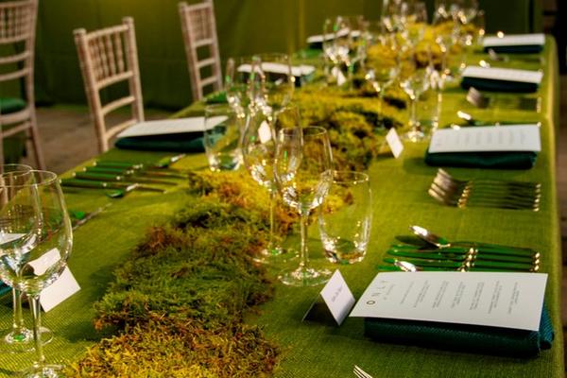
**Question:** Say the depth of the dark green napkin at column 464, row 336. Tell me briefly.
**Answer:** About 4.7 ft.

**Question:** does the camera sit more than 2.9 ft from the dinner knife at column 471, row 265
Write 1 for yes and 0 for no.
**Answer:** 1

**Question:** From where this photo was taken, how far away is the wine glass at column 302, row 188? Tell me briefly.
**Answer:** 5.4 ft from the camera.

